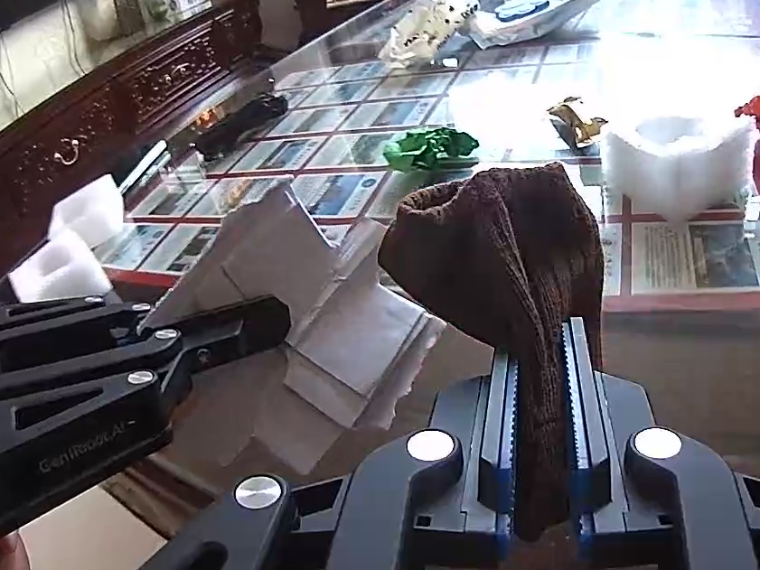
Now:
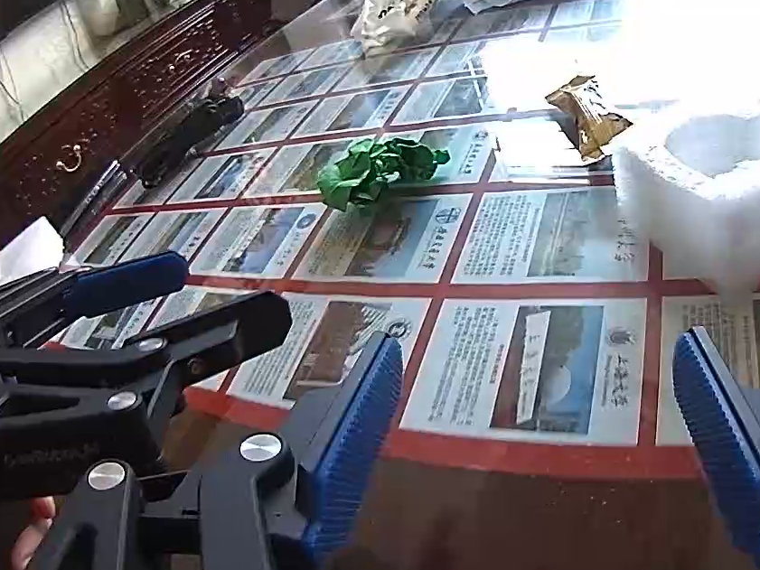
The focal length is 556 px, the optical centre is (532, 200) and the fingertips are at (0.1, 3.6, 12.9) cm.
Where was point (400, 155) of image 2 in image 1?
[448, 138]
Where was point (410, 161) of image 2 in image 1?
[455, 142]
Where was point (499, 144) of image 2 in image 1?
[513, 138]
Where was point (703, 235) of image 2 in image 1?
[657, 181]
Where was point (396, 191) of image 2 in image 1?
[441, 164]
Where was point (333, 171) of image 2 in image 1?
[394, 146]
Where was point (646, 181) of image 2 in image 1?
[622, 152]
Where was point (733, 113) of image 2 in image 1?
[680, 116]
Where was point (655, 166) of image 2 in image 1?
[628, 140]
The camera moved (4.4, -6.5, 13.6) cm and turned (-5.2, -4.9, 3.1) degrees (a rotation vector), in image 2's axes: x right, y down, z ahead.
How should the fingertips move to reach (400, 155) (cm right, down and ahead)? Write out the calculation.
Match in image 1: (448, 138)
Lens distortion: small
Without the rotation = (448, 138) rotated by (5.2, 4.9, -3.1) degrees = (491, 90)
Parallax in x = 491 - 400 = 91 px
Pixels from centre = 491 - 532 = -41 px
Depth = (focal length * move right - pixels from centre * move ahead) / parallax = (556 * 4.4 - (-41) * 13.6) / 91 = (2446.4 - (-557.6)) / 91 = 3004 / 91 = 33.0 cm
Right of the camera = (x - centre x) * depth / focal length = (400 - 532) * 33.0 / 556 = -7.8 cm
Down from the camera = (y - centre y) * depth / focal length = (155 - 200) * 33.0 / 556 = -2.7 cm
Offset = (right, down, depth) - fingertips = (-7.8, -2.7, 33.0) - (0.1, 3.6, 12.9) = (-7.9, -6.3, 20.1) cm
Would the fingertips close on that exact spot? no
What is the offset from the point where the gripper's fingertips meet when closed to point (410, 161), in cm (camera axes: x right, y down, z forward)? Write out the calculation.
Match in image 1: (455, 142)
Lens distortion: small
Without the rotation = (455, 142) rotated by (5.2, 4.9, -3.1) degrees = (498, 94)
Parallax in x = 498 - 410 = 88 px
Pixels from centre = 498 - 532 = -34 px
Depth = (focal length * move right - pixels from centre * move ahead) / parallax = (556 * 4.4 - (-34) * 13.6) / 88 = (2446.4 - (-462.4)) / 88 = 2908.8 / 88 = 33.1 cm
Right of the camera ≈ -7.4 cm
Down from the camera ≈ -2.4 cm
Offset = (right, down, depth) - fingertips = (-7.4, -2.4, 33.1) - (0.1, 3.6, 12.9) = (-7.5, -6.0, 20.2) cm
Would the fingertips close on that exact spot? no
